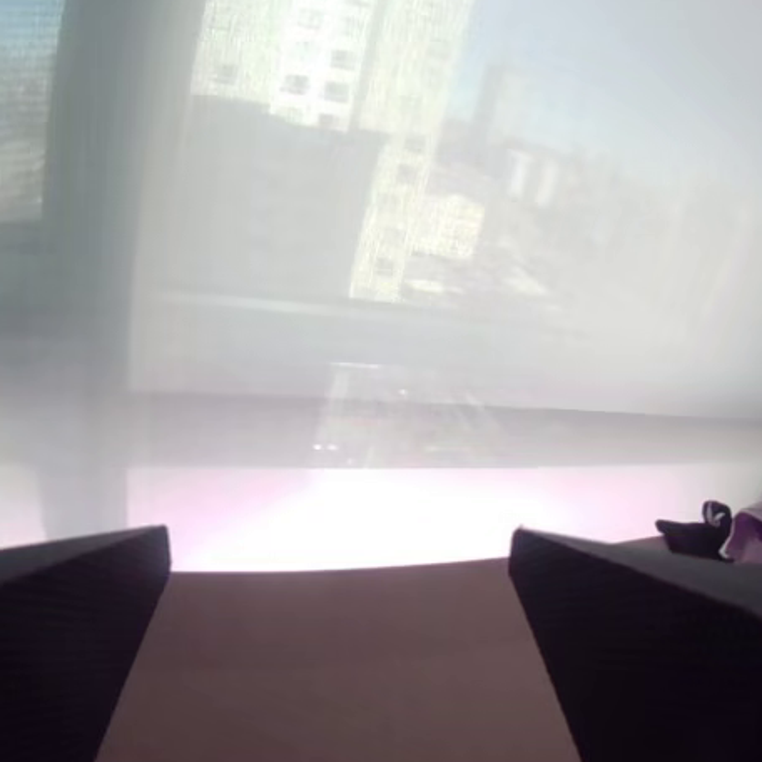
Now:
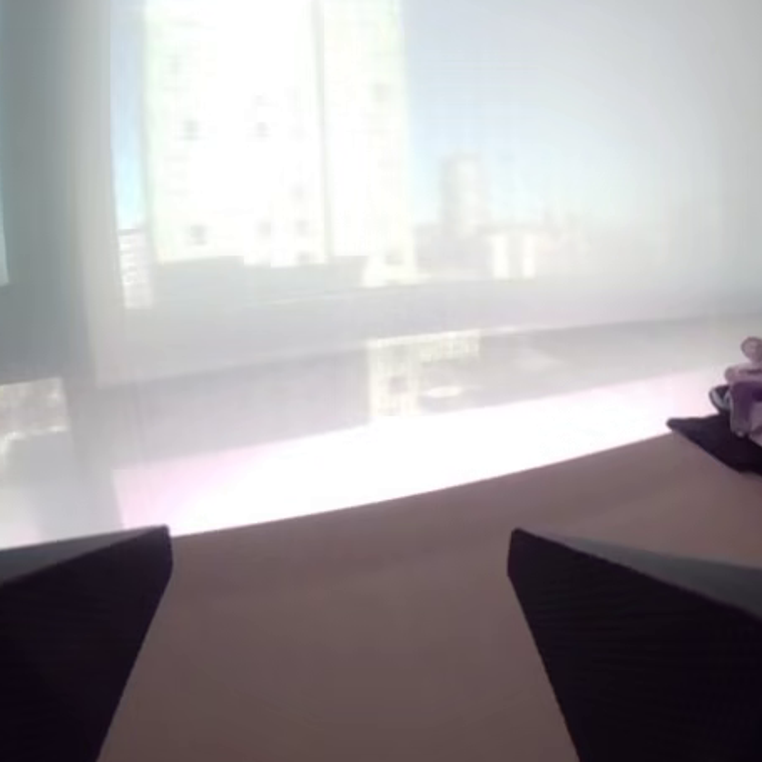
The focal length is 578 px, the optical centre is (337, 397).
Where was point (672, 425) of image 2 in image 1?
[661, 528]
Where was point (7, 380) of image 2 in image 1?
[33, 362]
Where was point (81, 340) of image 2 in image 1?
[122, 338]
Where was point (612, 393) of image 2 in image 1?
[619, 471]
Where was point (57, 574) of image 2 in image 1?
on the gripper
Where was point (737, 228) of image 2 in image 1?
out of view
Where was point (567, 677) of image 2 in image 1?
on the gripper
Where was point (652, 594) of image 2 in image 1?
on the gripper
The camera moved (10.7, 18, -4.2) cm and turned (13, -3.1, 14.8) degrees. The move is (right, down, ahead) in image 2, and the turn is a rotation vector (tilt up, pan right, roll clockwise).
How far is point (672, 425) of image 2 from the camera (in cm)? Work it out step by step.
Match in image 1: (661, 528)
Lens distortion: too large to triangulate
Estimated depth ≈ 71.5 cm
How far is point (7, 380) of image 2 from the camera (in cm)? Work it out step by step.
Match in image 1: (33, 362)
Lens distortion: too large to triangulate
Estimated depth ≈ 57.5 cm
